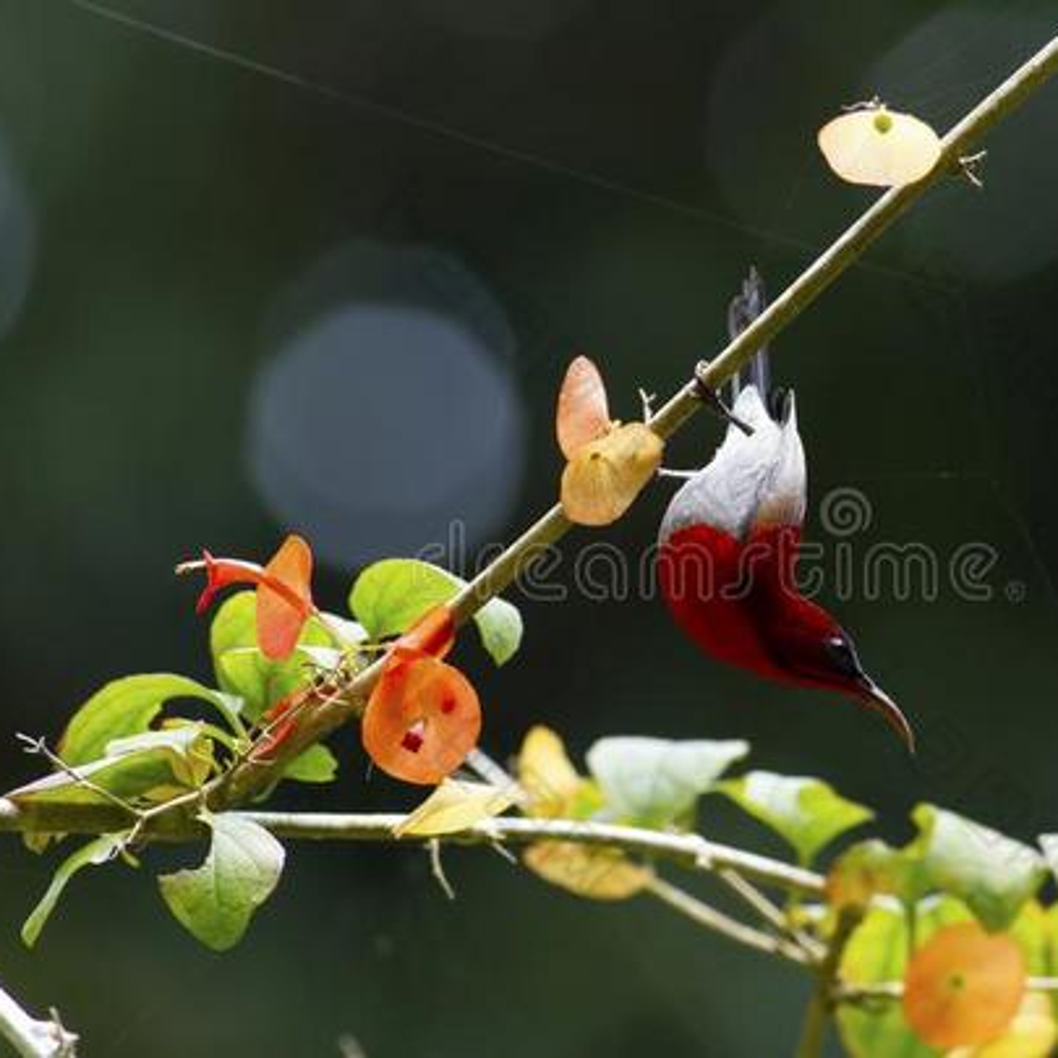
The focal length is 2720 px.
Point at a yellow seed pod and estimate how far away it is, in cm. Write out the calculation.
Location: (879, 147)
Edges: (818, 142), (939, 152)
Span in pixels = √((939 − 818)² + (152 − 142)²) = 121 px
True span ≈ 2.4 cm
Depth = focal length × true span ÷ span in pixels = 2720 × 2.4 ÷ 121 = 54.0 cm
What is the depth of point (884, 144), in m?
0.53
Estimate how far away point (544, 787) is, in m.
0.77
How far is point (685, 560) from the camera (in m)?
0.52
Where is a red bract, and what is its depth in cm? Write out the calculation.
Location: (421, 706)
Edges: (414, 782), (432, 609)
Span in pixels = √((432 − 414)² + (782 − 609)²) = 174 px
True span ≈ 3.4 cm
Depth = focal length × true span ÷ span in pixels = 2720 × 3.4 ÷ 174 = 53.1 cm
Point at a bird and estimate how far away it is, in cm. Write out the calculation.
Location: (756, 547)
Edges: (745, 280), (787, 683)
Span in pixels = √((787 − 745)² + (683 − 280)²) = 405 px
True span ≈ 7.8 cm
Depth = focal length × true span ÷ span in pixels = 2720 × 7.8 ÷ 405 = 52.4 cm
